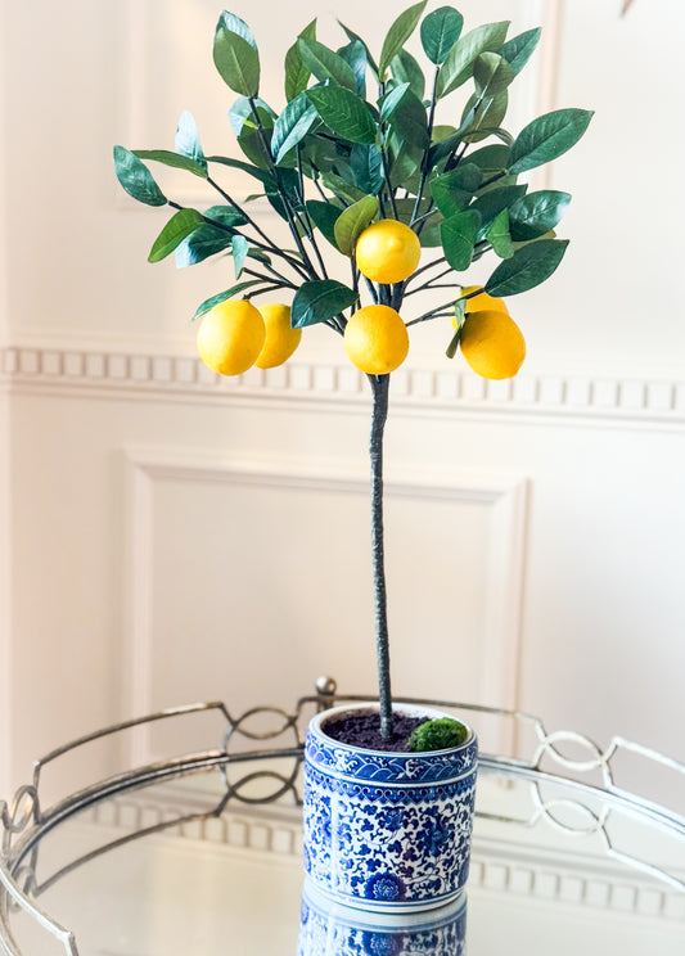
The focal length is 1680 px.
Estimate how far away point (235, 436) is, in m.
2.013
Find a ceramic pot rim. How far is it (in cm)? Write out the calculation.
Location: (397, 709)
Opposite edges: (310, 722), (474, 735)
Size in pixels = sqrt((474 - 310)**2 + (735 - 722)**2) = 165 px
True size ~ 13.8 cm
Depth = focal length * true size / size in pixels = 1680 * 13.8 / 165 = 140.5 cm
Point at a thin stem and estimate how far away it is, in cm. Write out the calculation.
Location: (379, 545)
Opposite edges: (377, 375), (384, 738)
Size in pixels = sqrt((384 - 377)**2 + (738 - 375)**2) = 363 px
True size ~ 28.8 cm
Depth = focal length * true size / size in pixels = 1680 * 28.8 / 363 = 133.3 cm
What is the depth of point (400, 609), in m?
1.986
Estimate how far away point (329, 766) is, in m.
1.313
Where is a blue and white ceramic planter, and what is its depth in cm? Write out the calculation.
Location: (388, 820)
Opposite edges: (321, 715), (440, 905)
Size in pixels = sqrt((440 - 321)**2 + (905 - 715)**2) = 224 px
True size ~ 17.4 cm
Depth = focal length * true size / size in pixels = 1680 * 17.4 / 224 = 130.5 cm
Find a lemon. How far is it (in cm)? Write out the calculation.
Location: (231, 337)
Opposite edges: (219, 371), (246, 300)
Size in pixels = sqrt((246 - 219)**2 + (371 - 300)**2) = 76 px
True size ~ 5.7 cm
Depth = focal length * true size / size in pixels = 1680 * 5.7 / 76 = 126.0 cm
